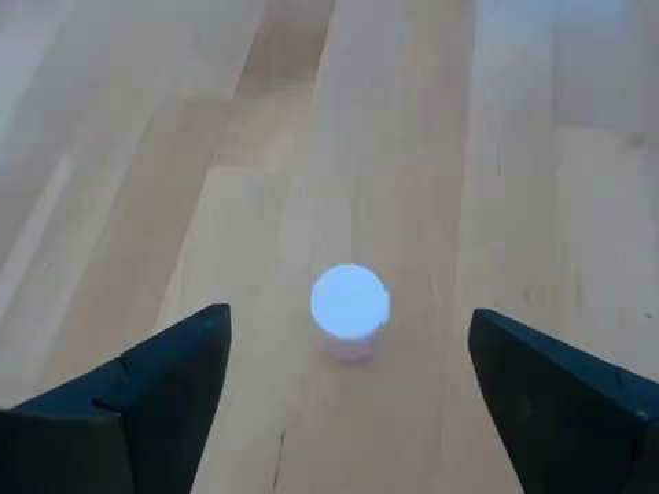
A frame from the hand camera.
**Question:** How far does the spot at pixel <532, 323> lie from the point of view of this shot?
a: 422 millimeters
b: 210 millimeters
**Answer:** b: 210 millimeters

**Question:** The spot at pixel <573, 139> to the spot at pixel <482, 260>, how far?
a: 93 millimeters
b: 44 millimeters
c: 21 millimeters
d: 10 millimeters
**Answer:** a: 93 millimeters

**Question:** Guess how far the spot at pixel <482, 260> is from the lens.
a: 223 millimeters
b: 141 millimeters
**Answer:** a: 223 millimeters

